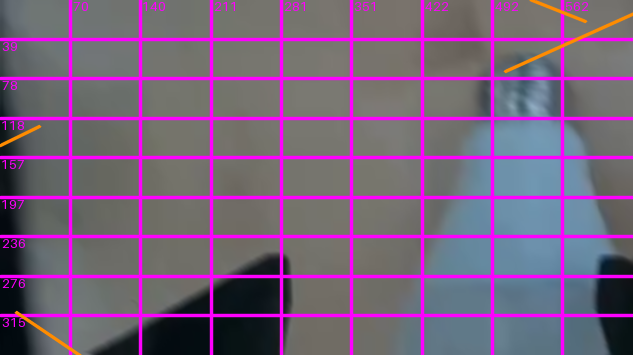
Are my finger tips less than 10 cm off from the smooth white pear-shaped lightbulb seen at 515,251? Yes.
